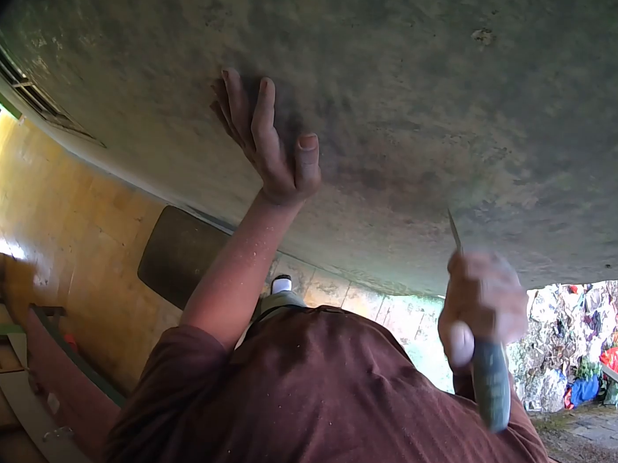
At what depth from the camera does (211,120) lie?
11.80 inches

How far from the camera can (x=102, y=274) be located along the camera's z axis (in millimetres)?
1474

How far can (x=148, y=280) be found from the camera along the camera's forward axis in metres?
1.108

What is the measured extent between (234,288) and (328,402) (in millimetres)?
171

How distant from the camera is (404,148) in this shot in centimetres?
20.1

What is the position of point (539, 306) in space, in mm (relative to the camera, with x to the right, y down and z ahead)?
(1555, 517, 1296)

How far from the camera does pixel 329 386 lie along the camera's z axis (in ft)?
0.763

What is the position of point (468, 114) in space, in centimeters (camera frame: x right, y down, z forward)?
(9.5, -7.4, 13.3)

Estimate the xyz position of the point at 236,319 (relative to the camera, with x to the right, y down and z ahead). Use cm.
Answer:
(-9.3, 10.9, 32.0)

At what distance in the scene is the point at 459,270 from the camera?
17.3 centimetres

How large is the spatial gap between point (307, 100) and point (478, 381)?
0.242 meters

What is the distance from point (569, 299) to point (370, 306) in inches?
65.90

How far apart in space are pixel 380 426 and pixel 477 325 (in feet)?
0.413

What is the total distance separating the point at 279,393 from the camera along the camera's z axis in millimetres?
205

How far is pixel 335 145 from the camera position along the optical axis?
0.242 m

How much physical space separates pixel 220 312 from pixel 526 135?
1.138 ft

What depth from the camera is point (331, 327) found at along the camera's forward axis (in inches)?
14.34
